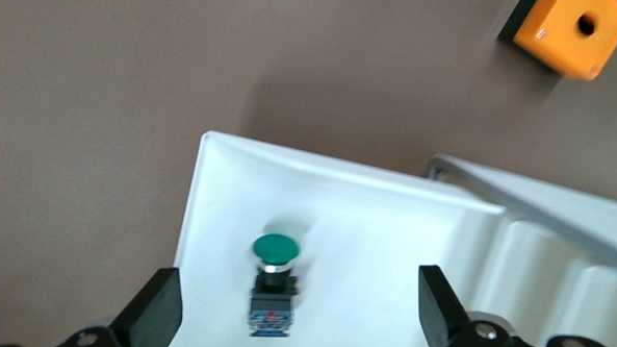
If something struck the orange box located at (576, 23) on its left as seen in the photo, would the orange box located at (576, 23) move toward the middle or the edge of the frame? -> the edge
To put the orange box located at (576, 23) dead centre, is aiming the camera a bit more to the left the correct fix? -> no
